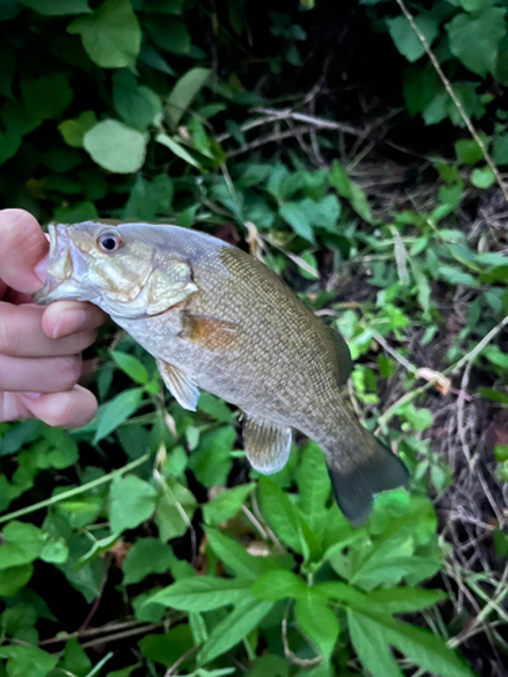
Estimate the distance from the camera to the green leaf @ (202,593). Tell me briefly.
About 31.7 cm from the camera.
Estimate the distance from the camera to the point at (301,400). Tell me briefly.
About 31.2 cm from the camera.
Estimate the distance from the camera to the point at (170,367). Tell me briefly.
About 30.2 cm from the camera.
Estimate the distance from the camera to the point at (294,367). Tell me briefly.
About 30.6 cm from the camera.
